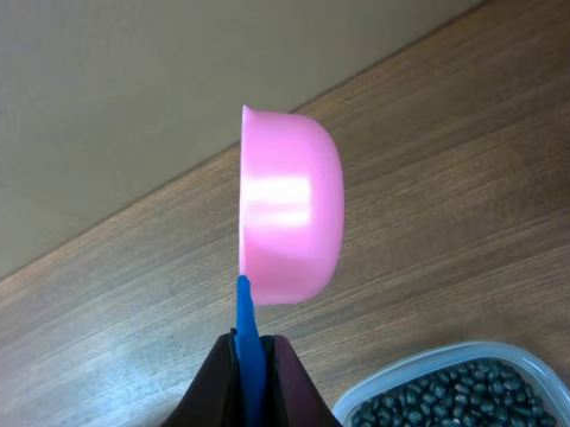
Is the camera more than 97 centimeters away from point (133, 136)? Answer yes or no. no
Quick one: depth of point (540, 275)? 33.5 centimeters
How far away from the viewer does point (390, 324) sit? 35.7 centimeters
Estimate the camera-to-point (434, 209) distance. 37.6 centimeters
